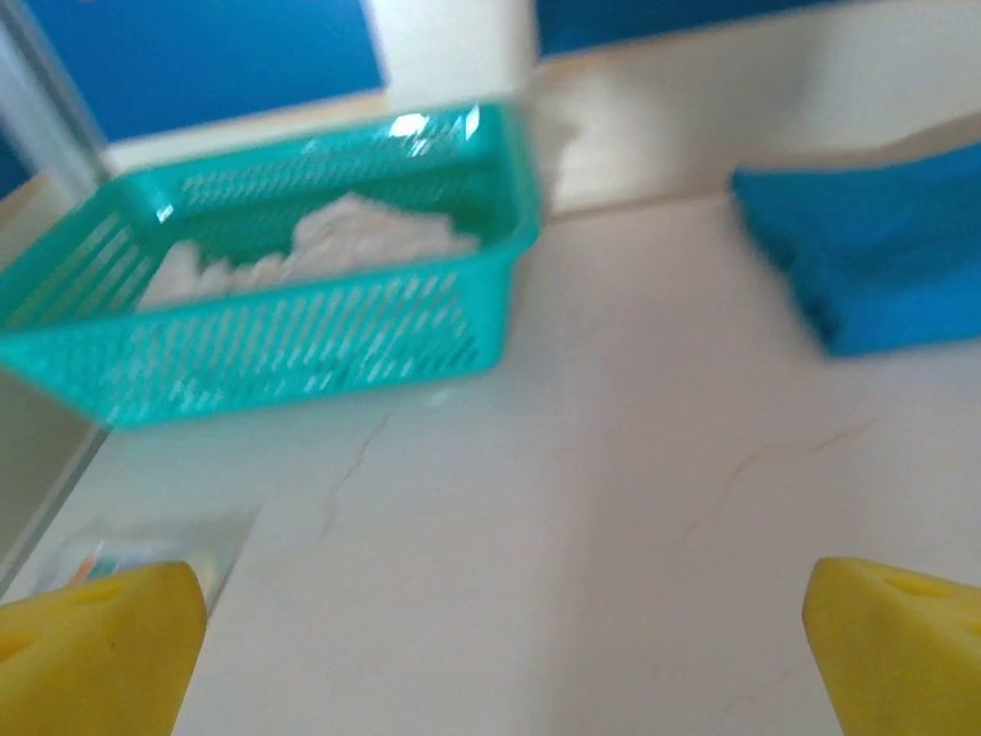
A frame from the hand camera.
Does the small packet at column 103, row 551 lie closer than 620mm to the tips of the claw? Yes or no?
yes

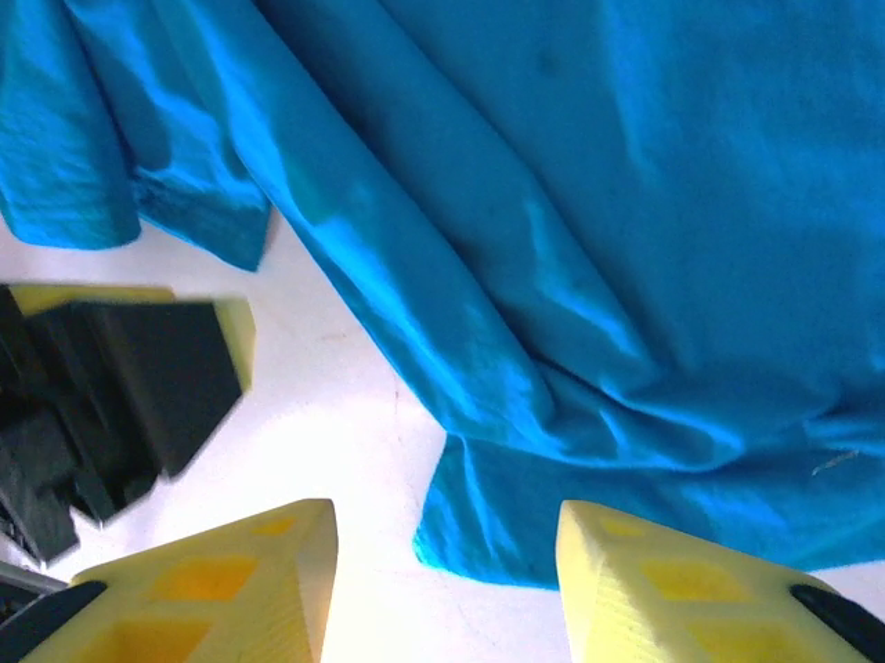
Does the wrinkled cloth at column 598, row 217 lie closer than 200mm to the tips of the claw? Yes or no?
yes

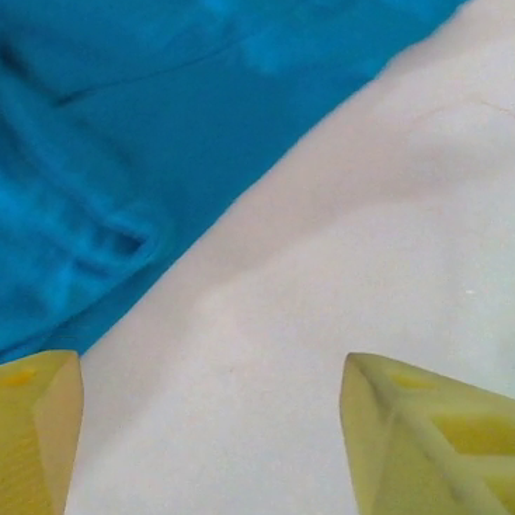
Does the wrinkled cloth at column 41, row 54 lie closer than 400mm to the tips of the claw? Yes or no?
yes

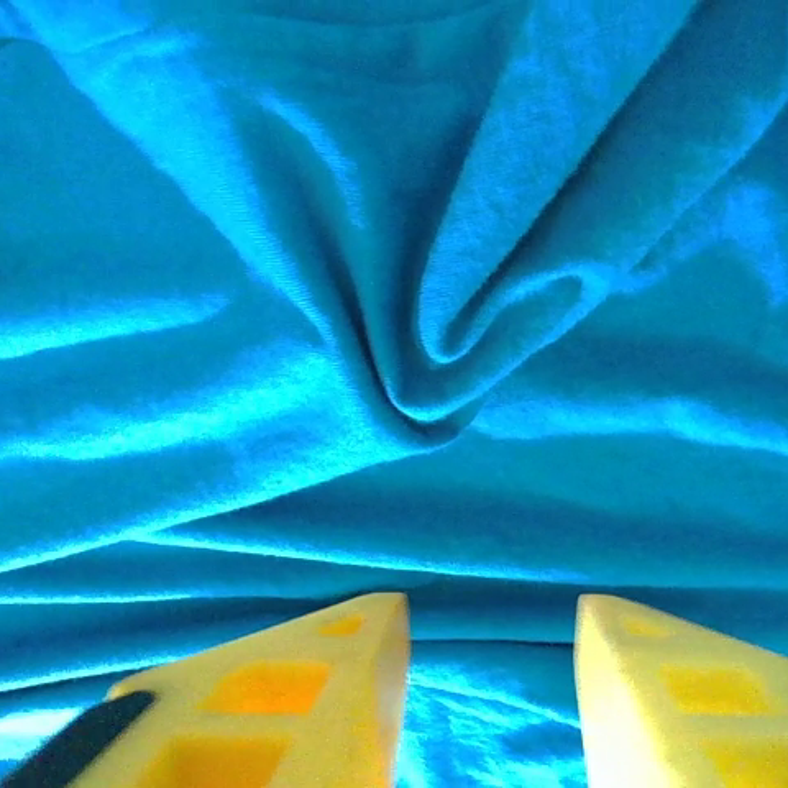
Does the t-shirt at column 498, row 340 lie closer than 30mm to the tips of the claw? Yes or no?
no

